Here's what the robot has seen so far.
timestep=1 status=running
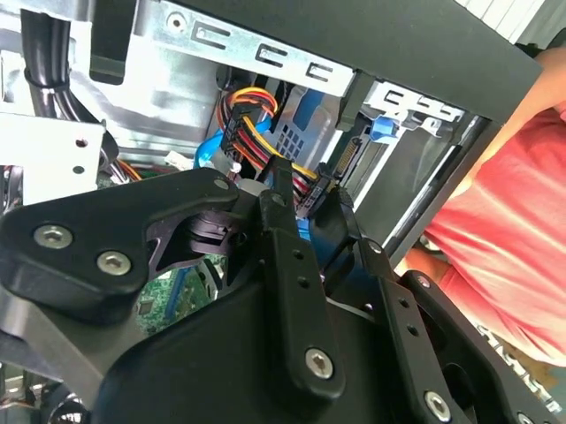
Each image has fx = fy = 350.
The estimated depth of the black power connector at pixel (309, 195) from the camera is 15 centimetres.
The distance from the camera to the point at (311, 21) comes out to 11 centimetres.
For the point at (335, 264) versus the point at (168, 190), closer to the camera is the point at (168, 190).
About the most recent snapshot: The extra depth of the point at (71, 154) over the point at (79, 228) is 4 centimetres.
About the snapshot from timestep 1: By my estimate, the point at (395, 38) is 13 centimetres from the camera.
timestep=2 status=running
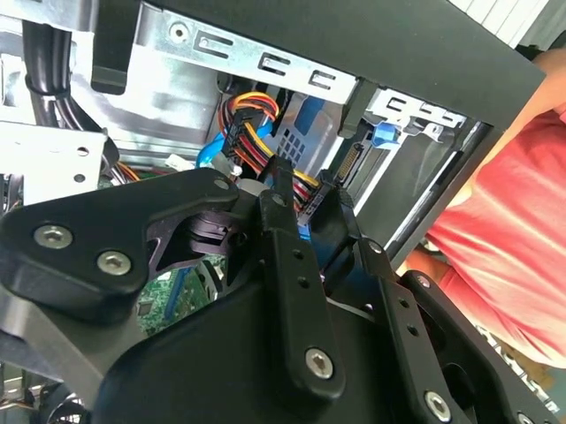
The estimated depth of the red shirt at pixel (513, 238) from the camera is 62 centimetres.
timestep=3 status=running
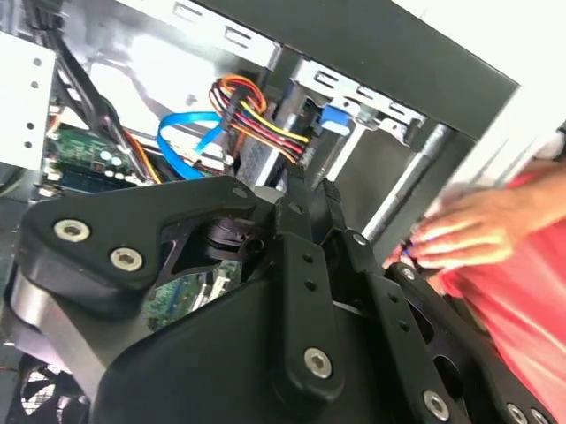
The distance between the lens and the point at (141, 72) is 31 centimetres.
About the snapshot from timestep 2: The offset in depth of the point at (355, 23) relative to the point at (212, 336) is 5 centimetres.
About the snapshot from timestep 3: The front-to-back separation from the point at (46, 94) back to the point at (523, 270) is 44 centimetres.
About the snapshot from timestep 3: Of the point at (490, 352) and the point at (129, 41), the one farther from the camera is the point at (129, 41).
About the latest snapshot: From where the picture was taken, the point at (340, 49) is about 16 centimetres away.
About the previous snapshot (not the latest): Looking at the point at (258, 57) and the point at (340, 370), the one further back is the point at (258, 57).
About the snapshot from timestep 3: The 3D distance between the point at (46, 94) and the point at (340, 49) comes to 13 centimetres.
